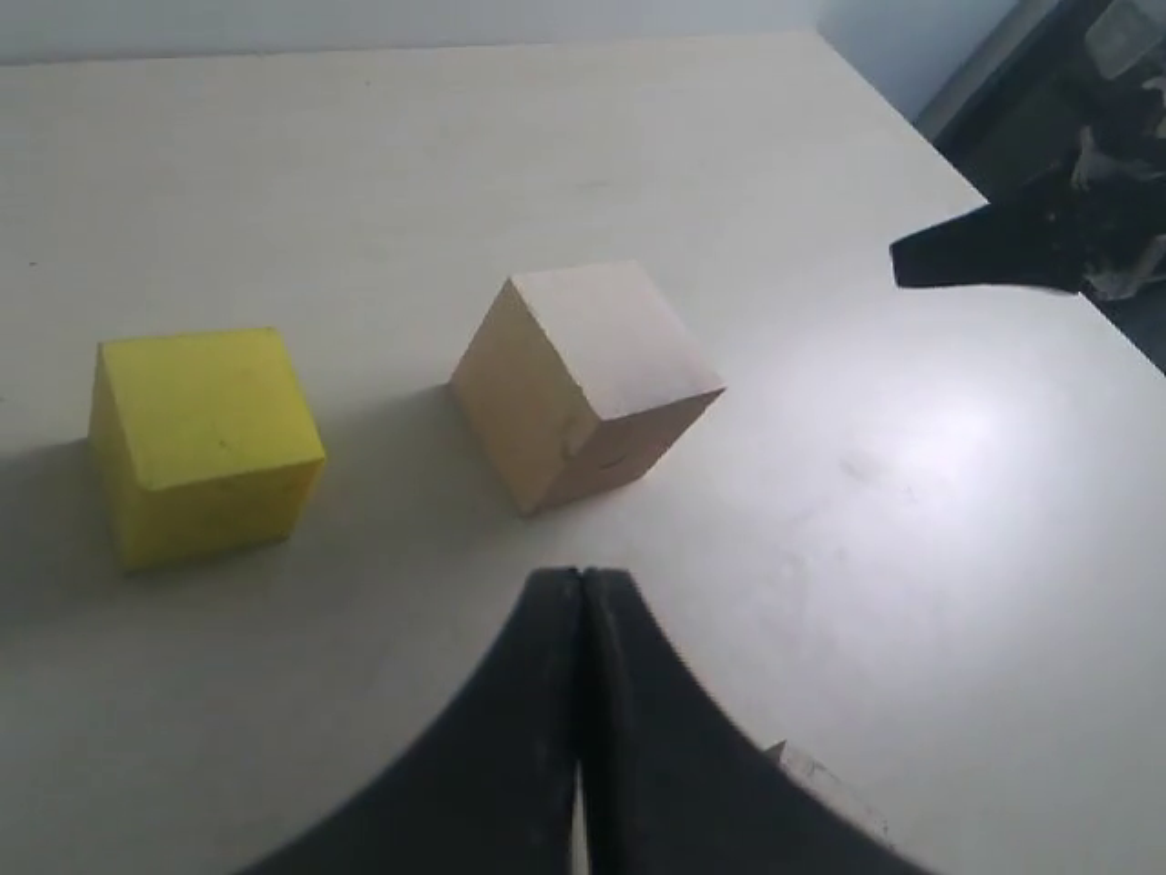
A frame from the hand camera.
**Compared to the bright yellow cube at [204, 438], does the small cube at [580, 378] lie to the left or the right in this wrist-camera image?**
Right

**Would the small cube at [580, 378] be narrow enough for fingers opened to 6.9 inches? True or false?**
True

